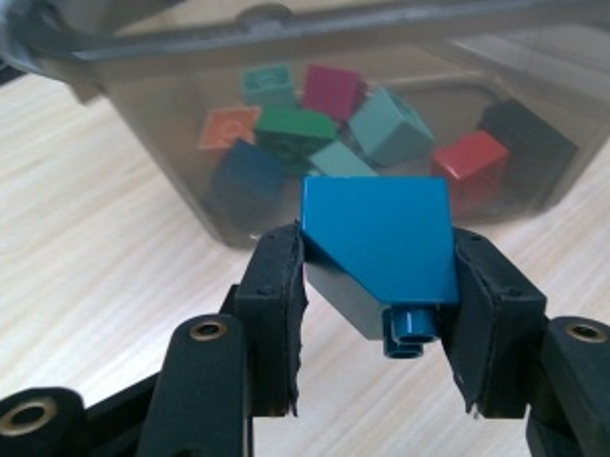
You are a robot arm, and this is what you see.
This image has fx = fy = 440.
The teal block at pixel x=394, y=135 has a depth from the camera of 16.6cm.
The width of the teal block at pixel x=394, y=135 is 2.6cm.
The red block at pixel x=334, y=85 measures 1.9cm across.
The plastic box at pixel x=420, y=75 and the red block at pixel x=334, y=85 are 2.8cm apart.
